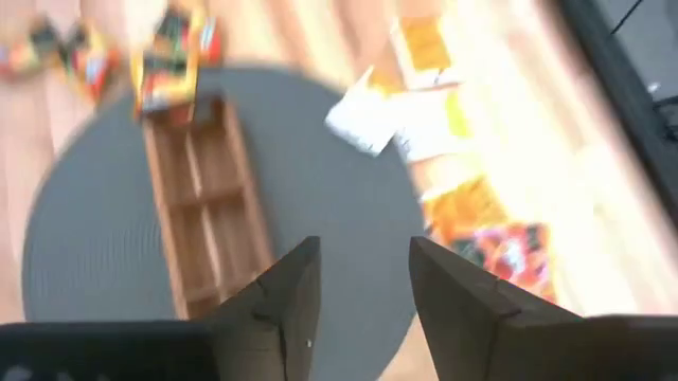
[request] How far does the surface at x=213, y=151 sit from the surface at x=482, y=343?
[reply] 0.317 meters.
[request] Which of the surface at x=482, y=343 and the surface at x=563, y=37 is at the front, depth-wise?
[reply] The surface at x=482, y=343.
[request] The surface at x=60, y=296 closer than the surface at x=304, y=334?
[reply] No.
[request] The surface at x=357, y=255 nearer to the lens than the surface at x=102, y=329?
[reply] No.
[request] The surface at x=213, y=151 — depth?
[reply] 0.336 meters.
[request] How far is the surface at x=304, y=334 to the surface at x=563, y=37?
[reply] 0.466 meters.
